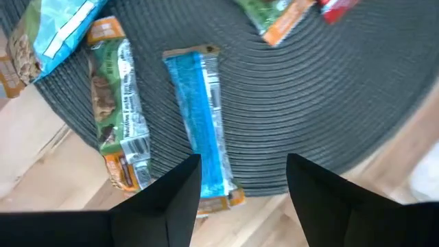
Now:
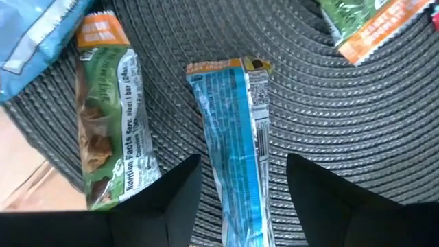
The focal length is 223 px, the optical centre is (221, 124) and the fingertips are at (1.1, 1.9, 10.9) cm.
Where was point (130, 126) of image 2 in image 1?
[126, 89]
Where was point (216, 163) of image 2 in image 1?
[185, 115]
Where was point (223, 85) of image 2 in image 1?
[187, 62]
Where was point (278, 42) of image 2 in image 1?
[223, 35]
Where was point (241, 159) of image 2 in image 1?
[200, 109]
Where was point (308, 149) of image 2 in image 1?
[252, 108]
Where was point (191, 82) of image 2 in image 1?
[166, 61]
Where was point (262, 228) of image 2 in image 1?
[219, 157]
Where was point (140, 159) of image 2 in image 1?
[134, 114]
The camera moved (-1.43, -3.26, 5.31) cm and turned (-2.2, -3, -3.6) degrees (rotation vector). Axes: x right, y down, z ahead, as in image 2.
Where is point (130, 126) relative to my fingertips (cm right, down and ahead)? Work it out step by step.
Match in image 1: (126, 89)
Lens distortion: small
With the camera's turn undone = (126, 89) rotated by (2.2, 3, 3.6) degrees = (141, 76)
Disparity in y = 76 - 126 = -50 px
Pixels from centre = 76 - 124 = -48 px
Depth = (focal length * move down - pixels from centre * move ahead) / disparity = (223 * (-3.26) - (-48) * 5.31) / (-50) = (-726.98 - (-254.88)) / (-50) = -472.1 / (-50) = 9.4 cm
Right of the camera = (x - centre x) * depth / focal length = (130 - 221) * 9.4 / 223 = -3.8 cm
Down from the camera = (y - centre y) * depth / focal length = (126 - 124) * 9.4 / 223 = 0.1 cm
Offset = (right, down, depth) - fingertips = (-3.8, 0.1, 9.4) - (1.1, 1.9, 10.9) = (-4.9, -1.8, -1.5) cm
Between the fingers? no
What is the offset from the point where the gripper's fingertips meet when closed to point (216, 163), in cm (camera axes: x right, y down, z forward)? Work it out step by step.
Match in image 1: (185, 115)
Lens distortion: small
With the camera's turn undone = (185, 115) rotated by (2.2, 3, 3.6) degrees = (198, 105)
Disparity in y = 105 - 163 = -58 px
Pixels from centre = 105 - 124 = -19 px
Depth = (focal length * move down - pixels from centre * move ahead) / disparity = (223 * (-3.26) - (-19) * 5.31) / (-58) = (-726.98 - (-100.89)) / (-58) = -626.09 / (-58) = 10.8 cm
Right of the camera = (x - centre x) * depth / focal length = (216 - 221) * 10.8 / 223 = -0.2 cm
Down from the camera = (y - centre y) * depth / focal length = (163 - 124) * 10.8 / 223 = 1.9 cm
Offset = (right, down, depth) - fingertips = (-0.2, 1.9, 10.8) - (1.1, 1.9, 10.9) = (-1.3, 0.0, -0.1) cm
Between the fingers? yes
